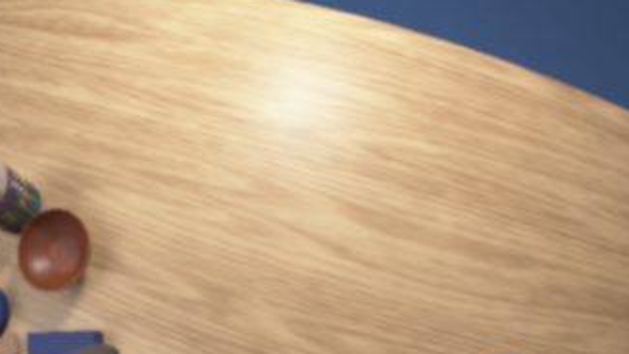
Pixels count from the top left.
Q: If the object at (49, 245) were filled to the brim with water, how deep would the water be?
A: approximately 0.028 metres
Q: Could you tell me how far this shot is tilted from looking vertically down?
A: approximately 21°
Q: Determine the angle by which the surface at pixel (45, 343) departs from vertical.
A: approximately 90°
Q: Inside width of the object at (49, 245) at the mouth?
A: approximately 0.086 metres
